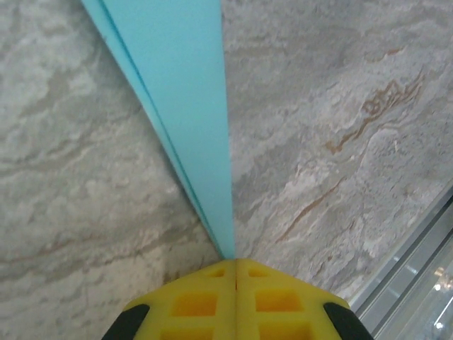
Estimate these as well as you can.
Is the robot's tool lined up with the paper at [187, 106], allowing 4 centimeters of error?
(A) No
(B) Yes
-> A
The paper at [187, 106] — depth?
(A) 15.0 centimeters
(B) 10.5 centimeters
(C) 7.4 centimeters
(D) 21.4 centimeters
-> C
